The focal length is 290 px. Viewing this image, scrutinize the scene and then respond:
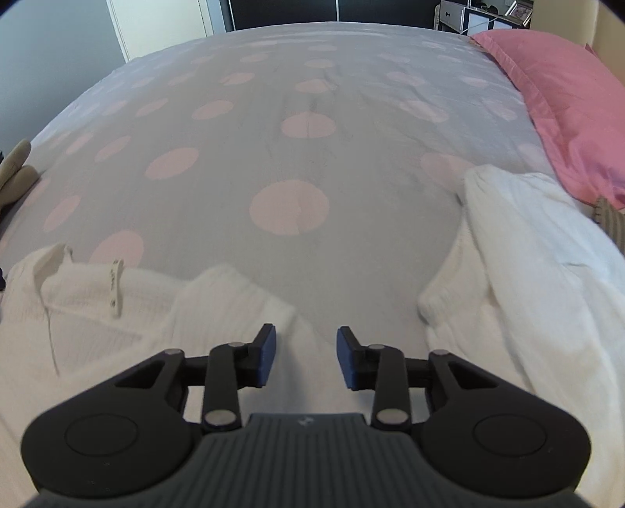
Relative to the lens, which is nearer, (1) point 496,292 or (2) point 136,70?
(1) point 496,292

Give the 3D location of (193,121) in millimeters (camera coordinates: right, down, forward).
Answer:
(-177, -221, 390)

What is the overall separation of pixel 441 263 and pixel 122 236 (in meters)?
0.304

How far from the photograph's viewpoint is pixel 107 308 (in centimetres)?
21.2

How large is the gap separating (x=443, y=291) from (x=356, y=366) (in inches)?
4.66

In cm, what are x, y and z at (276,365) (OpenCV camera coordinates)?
(-2.0, 6.6, 18.2)

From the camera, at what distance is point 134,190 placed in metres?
0.302

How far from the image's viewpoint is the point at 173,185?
299 millimetres

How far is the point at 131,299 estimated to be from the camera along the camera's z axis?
0.216 m

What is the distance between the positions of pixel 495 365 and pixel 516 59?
760 millimetres

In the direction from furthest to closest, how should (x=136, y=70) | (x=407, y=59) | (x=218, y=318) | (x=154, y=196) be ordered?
1. (x=136, y=70)
2. (x=407, y=59)
3. (x=154, y=196)
4. (x=218, y=318)

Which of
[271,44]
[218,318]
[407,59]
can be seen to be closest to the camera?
[218,318]

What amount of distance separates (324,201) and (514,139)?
1.066 ft

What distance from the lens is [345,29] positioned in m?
0.744

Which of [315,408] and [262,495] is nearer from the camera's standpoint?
[262,495]

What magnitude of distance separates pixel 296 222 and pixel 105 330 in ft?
0.631

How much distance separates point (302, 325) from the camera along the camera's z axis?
0.646 feet

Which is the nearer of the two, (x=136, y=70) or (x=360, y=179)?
(x=360, y=179)

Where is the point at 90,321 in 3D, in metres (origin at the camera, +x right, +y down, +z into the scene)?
(-0.193, 0.050, 0.204)

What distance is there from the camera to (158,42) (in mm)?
1591

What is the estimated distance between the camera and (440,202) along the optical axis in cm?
25.4

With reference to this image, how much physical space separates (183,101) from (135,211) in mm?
302

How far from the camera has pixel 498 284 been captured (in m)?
0.179
